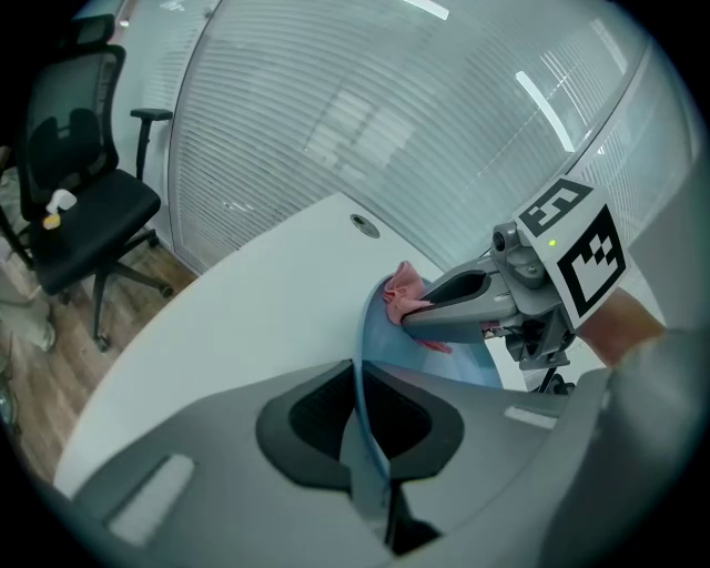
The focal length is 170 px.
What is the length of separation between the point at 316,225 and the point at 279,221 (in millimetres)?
318

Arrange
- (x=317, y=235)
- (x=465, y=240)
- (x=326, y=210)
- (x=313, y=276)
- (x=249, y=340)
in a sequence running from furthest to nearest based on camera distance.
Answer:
(x=465, y=240) → (x=326, y=210) → (x=317, y=235) → (x=313, y=276) → (x=249, y=340)

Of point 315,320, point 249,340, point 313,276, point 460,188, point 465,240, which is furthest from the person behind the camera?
point 465,240

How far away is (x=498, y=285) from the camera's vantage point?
0.111 m

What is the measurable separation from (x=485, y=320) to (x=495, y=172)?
40.0cm

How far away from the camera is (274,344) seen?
0.322 feet

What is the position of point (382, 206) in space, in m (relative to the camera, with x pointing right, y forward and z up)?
(0.066, 0.388, 0.182)

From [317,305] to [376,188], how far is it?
340 mm

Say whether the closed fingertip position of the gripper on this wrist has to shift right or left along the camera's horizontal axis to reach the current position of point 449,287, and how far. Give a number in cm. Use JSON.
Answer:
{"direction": "right", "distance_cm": 9.1}

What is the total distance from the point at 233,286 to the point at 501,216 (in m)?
0.541

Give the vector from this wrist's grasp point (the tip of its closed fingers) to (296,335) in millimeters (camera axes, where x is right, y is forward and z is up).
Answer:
(-49, 1, 15)

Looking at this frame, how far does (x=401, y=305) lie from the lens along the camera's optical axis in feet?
0.519

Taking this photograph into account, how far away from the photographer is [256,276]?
0.390ft

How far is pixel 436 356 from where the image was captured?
0.551 ft

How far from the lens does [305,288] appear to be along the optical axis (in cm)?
14.0

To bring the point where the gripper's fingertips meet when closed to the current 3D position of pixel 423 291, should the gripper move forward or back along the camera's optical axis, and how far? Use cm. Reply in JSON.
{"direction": "forward", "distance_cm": 6.3}

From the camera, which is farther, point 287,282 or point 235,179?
point 235,179

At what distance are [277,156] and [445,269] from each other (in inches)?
21.71

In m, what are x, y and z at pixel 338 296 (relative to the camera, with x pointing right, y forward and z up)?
(-0.015, 0.158, -0.015)

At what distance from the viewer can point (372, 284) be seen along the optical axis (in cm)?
20.4

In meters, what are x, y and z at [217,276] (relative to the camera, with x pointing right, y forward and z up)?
(-0.097, 0.099, 0.003)

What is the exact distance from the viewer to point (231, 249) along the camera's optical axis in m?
0.544

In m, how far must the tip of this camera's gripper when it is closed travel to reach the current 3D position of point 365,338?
0.029

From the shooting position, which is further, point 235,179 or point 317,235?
point 235,179

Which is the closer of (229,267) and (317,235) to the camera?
(229,267)

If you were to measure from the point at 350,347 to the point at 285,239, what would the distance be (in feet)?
0.403

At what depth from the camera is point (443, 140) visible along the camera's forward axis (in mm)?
269
